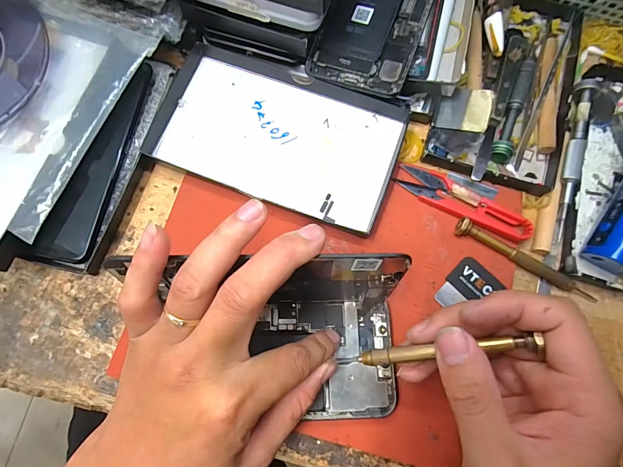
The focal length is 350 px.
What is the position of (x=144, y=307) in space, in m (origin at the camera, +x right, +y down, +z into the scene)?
(-0.080, 0.036, 0.169)

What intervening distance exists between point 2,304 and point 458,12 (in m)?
0.410

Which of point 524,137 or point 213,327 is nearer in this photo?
point 213,327

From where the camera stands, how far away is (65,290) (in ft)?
0.815

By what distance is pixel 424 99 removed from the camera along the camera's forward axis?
0.283 meters

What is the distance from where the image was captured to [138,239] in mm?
264

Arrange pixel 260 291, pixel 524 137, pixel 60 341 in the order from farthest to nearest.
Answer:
pixel 524 137 > pixel 60 341 > pixel 260 291

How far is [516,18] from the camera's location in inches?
11.87

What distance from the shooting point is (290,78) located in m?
0.276

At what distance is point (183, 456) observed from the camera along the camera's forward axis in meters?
0.160

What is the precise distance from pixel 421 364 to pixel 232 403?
10.7cm

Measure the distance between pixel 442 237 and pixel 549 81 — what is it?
0.490 ft

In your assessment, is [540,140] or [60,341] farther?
[540,140]

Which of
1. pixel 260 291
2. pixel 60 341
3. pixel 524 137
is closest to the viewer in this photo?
pixel 260 291

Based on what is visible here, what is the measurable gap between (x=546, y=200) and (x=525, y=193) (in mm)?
15

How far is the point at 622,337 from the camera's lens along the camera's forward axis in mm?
248

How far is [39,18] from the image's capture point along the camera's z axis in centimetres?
25.0

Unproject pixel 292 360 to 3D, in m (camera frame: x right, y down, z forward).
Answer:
(-0.010, 0.068, 0.186)

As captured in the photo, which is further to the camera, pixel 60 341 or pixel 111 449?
pixel 60 341

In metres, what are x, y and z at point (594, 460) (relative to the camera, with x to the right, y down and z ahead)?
(0.119, 0.095, 0.148)

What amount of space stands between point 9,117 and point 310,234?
0.745 ft

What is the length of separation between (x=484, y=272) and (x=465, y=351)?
0.317ft

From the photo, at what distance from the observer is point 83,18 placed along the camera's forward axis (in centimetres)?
24.5
